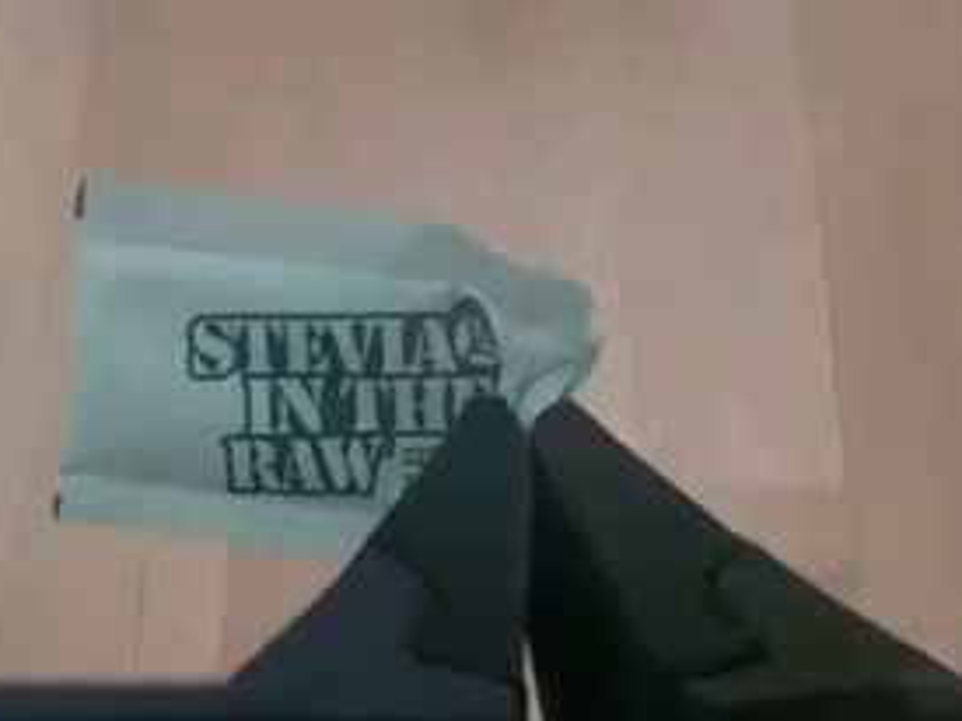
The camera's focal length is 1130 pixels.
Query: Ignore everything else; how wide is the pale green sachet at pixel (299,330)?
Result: 0.044 metres or so.
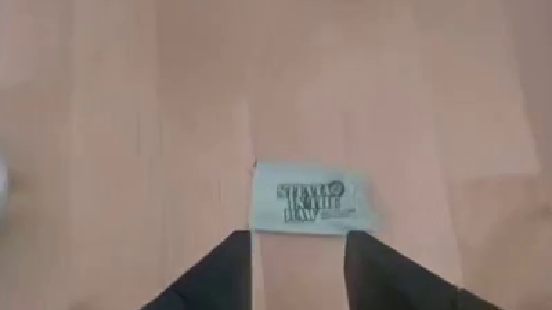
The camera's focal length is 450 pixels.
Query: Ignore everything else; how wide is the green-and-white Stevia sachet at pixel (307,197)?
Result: 0.034 metres or so.
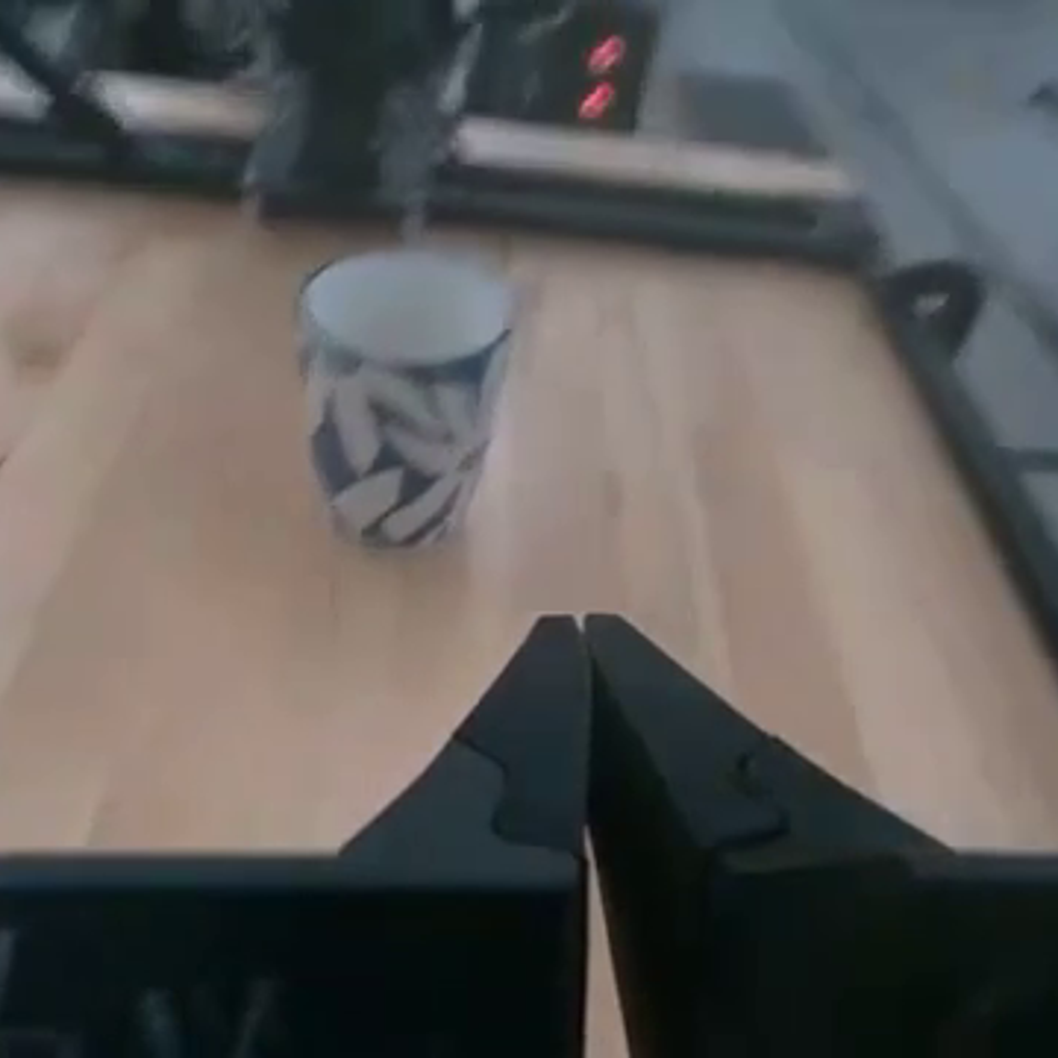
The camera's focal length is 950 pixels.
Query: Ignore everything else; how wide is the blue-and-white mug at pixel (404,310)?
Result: 0.074 metres or so.
